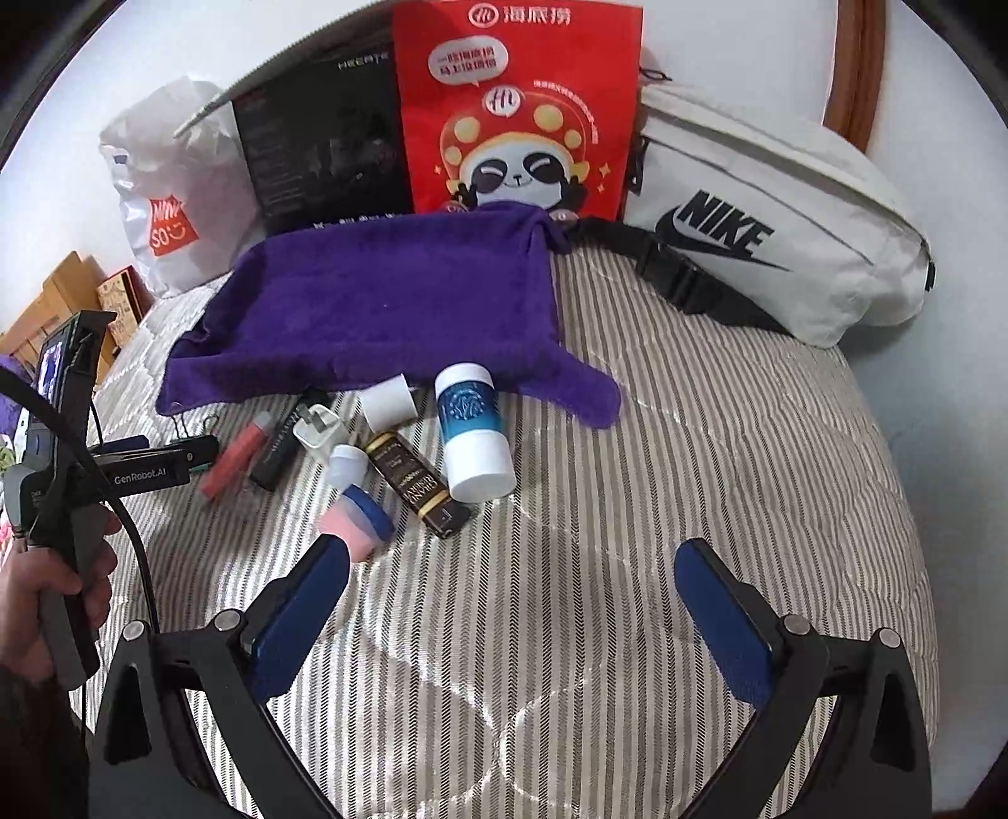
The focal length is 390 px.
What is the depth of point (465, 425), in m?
0.20
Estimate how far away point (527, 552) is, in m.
0.20
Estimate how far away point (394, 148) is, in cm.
32.0
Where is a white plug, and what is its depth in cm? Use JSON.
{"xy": [319, 432], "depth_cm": 20.9}
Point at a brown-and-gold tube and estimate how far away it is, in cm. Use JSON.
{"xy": [416, 486], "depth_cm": 21.0}
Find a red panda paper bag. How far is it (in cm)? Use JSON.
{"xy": [517, 114], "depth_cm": 28.0}
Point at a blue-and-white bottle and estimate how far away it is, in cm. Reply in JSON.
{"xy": [473, 435], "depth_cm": 20.0}
